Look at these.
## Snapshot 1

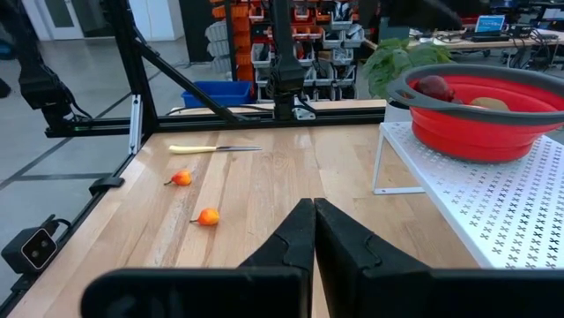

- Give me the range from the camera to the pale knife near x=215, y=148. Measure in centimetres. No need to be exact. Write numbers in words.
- Sixty-eight centimetres
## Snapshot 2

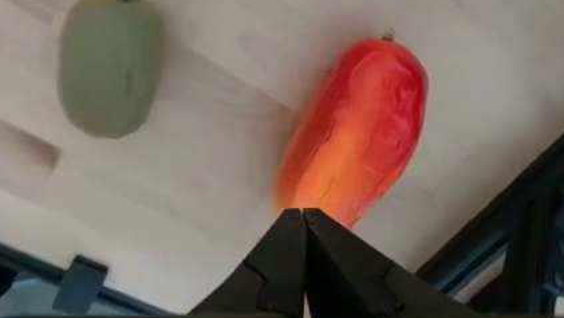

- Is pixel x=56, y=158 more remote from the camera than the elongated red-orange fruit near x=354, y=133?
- Yes
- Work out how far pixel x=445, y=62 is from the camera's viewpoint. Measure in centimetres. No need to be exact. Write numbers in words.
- Twenty-four centimetres
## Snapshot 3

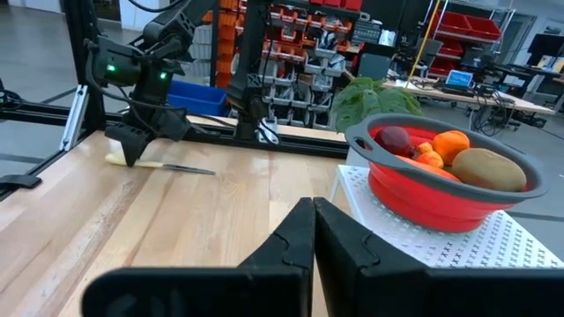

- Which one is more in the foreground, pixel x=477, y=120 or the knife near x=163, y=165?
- The knife near x=163, y=165
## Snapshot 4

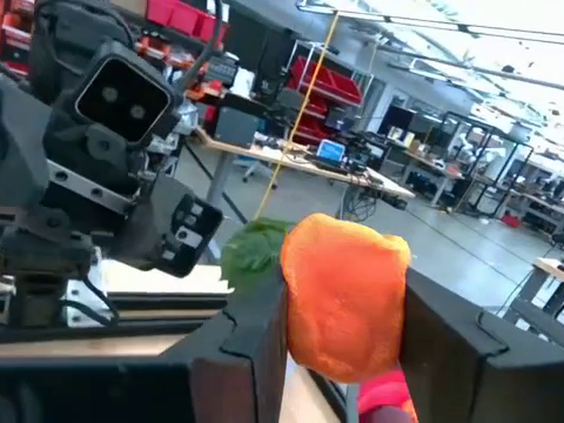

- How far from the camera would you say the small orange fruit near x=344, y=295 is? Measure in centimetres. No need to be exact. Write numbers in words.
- Nine centimetres
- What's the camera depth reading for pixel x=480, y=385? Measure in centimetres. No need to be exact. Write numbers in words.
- Six centimetres
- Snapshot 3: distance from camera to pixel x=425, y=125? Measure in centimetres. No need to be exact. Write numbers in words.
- Forty-one centimetres
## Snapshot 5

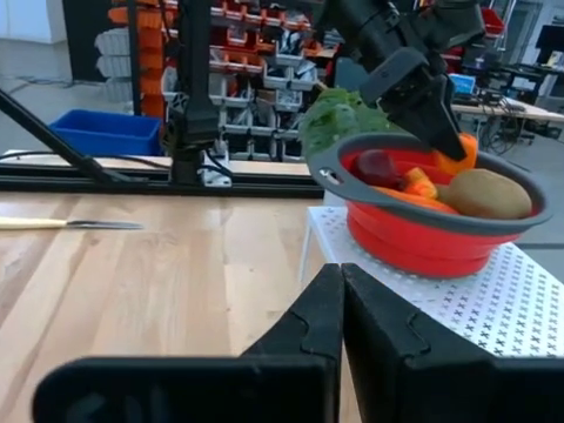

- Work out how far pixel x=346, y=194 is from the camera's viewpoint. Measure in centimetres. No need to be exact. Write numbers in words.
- Twenty-eight centimetres
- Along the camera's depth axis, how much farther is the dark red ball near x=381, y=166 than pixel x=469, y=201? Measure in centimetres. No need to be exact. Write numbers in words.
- Five centimetres
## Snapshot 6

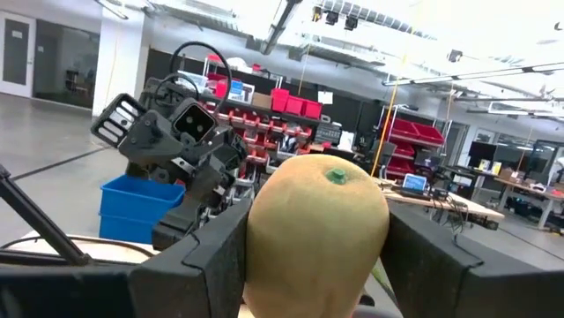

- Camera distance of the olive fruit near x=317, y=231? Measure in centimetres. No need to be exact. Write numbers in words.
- Eight centimetres
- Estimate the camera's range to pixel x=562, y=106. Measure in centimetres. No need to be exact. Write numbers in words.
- Five hundred eight centimetres
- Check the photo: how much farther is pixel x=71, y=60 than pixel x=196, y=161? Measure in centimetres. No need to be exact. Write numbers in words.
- Four hundred fifty-eight centimetres
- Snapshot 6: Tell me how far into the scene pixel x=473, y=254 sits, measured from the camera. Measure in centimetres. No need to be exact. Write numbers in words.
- Six centimetres
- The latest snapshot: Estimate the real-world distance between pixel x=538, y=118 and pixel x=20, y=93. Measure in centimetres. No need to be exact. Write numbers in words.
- Nine hundred fifty-eight centimetres
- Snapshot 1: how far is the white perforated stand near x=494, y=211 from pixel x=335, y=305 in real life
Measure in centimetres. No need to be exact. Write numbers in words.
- Twenty-eight centimetres
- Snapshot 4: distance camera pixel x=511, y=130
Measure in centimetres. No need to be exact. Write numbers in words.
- Five hundred twelve centimetres
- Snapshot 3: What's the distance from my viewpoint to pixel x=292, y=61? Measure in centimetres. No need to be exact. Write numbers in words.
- Two hundred eighteen centimetres
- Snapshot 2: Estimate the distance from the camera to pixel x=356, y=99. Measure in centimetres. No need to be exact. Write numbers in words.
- Twenty centimetres
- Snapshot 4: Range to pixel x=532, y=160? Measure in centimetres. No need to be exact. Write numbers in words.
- Five hundred five centimetres
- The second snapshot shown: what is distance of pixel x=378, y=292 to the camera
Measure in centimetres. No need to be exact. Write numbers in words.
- Seven centimetres
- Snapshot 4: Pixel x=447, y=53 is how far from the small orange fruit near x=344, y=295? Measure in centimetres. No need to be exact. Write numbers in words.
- Six hundred twenty-five centimetres
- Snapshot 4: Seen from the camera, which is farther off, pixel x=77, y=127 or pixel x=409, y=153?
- Pixel x=409, y=153
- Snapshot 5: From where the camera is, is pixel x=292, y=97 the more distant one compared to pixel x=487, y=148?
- No
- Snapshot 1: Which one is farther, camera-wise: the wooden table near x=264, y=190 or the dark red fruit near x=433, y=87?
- The wooden table
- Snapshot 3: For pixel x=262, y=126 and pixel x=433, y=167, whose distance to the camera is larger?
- Pixel x=262, y=126
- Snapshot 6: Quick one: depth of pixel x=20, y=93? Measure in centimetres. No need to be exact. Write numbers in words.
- Four hundred eighty-eight centimetres
